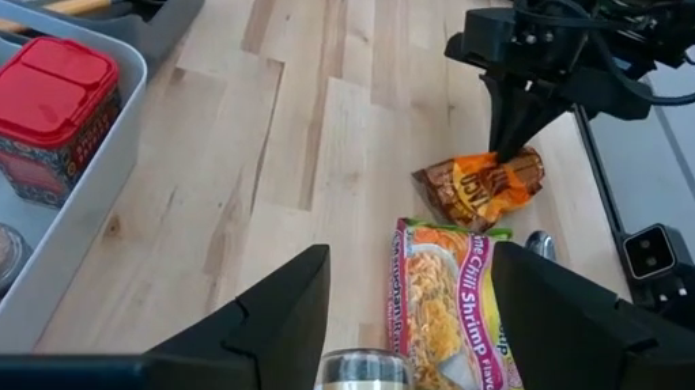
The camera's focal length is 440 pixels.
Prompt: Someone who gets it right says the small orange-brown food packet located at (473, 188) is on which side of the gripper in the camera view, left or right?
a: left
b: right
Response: b

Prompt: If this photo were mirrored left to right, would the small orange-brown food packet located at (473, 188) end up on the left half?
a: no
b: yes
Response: b

